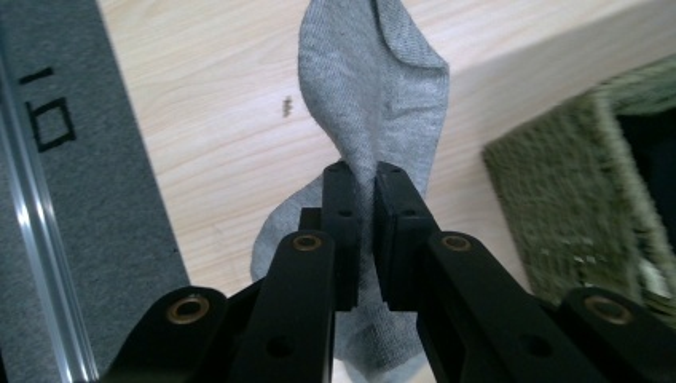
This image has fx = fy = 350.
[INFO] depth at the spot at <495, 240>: 24.7 centimeters.
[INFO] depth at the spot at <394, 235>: 8.4 centimeters.
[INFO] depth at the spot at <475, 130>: 25.0 centimeters.
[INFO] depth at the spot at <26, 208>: 91.4 centimeters.
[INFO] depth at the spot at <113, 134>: 92.8 centimeters.
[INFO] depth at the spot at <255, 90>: 25.8 centimeters.
